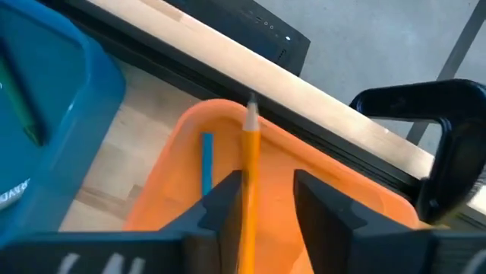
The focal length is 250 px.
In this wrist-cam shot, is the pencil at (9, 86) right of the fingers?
No
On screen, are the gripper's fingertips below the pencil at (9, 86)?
Yes.
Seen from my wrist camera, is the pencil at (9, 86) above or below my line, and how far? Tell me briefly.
3.3 cm up.
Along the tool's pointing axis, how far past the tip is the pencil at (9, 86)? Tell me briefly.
5.1 cm.
